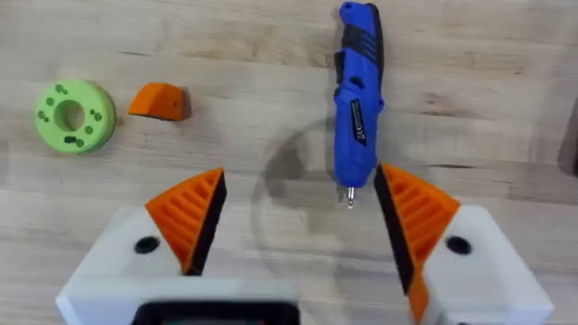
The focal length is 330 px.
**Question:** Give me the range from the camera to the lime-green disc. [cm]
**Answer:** 39.1 centimeters

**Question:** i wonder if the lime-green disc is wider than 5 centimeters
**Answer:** yes

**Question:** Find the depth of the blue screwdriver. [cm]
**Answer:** 35.4 centimeters

